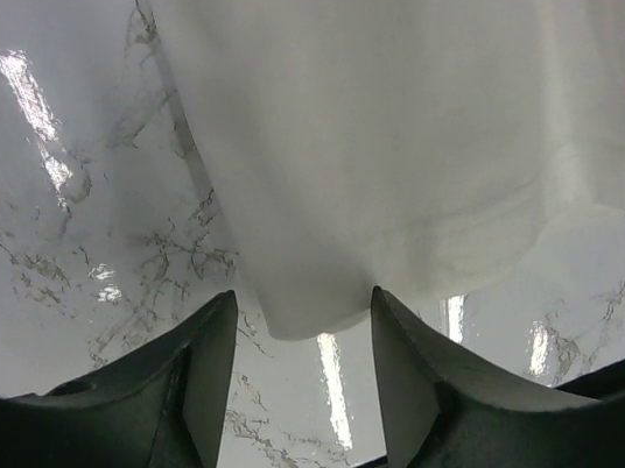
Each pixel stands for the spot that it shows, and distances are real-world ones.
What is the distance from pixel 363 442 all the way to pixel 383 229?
0.117m

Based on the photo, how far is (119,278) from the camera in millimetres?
142

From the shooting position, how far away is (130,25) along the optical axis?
11.7 centimetres

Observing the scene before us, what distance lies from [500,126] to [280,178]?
2.75 inches

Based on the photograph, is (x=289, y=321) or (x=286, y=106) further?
(x=289, y=321)

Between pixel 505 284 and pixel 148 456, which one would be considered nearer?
pixel 148 456

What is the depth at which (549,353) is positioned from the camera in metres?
0.226

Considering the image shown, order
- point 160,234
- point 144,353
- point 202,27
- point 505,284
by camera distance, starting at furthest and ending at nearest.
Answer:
point 505,284 > point 160,234 > point 202,27 > point 144,353

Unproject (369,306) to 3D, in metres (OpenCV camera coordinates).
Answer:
(0.020, 0.025, 0.158)

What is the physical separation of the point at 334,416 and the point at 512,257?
0.331ft

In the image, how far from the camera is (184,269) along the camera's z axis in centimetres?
14.8

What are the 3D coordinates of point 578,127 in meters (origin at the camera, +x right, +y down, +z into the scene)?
(0.092, -0.037, 0.159)

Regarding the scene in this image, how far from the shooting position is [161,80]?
0.124 meters

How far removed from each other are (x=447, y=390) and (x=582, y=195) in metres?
0.133

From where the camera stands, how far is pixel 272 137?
129 mm

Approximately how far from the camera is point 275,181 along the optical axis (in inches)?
5.26

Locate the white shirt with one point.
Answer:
[393, 117]

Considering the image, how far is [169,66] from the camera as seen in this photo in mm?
124
